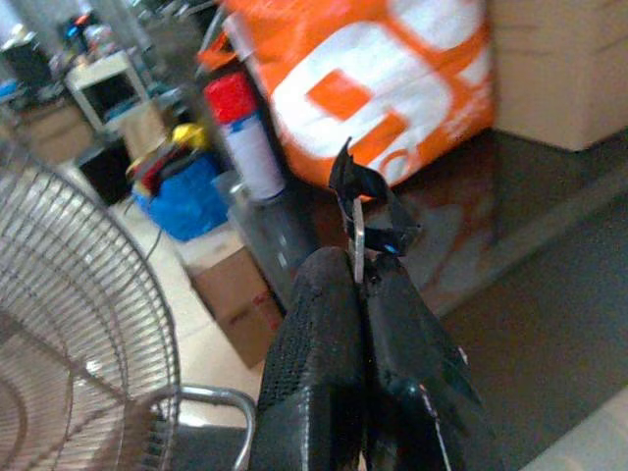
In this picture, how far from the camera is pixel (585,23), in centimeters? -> approx. 41.1 cm
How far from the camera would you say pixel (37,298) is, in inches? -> approx. 12.9 in
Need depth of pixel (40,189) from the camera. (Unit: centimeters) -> approx. 31.3 cm
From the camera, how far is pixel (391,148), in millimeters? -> approx. 499 mm
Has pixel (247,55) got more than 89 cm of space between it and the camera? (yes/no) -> no
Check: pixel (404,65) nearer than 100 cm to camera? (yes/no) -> yes
